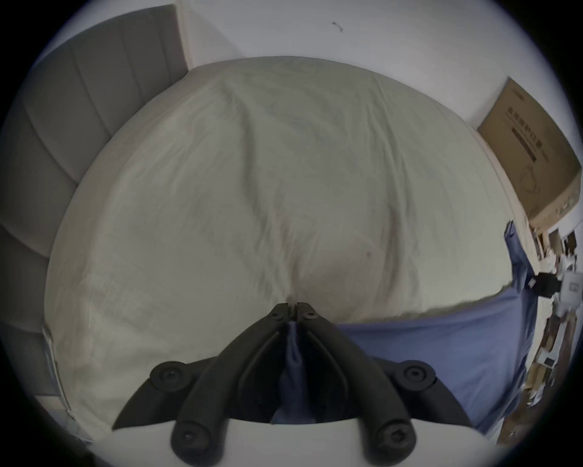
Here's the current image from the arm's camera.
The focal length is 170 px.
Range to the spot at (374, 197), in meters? Around 0.15 meters.
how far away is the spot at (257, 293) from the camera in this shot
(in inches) Roughly 4 inches from the viewpoint.
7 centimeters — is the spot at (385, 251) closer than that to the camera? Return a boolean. false
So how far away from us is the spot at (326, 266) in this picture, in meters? Roughly 0.12 meters.
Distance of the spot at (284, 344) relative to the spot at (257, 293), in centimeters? I'd say 4 centimeters.
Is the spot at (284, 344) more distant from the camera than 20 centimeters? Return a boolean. false
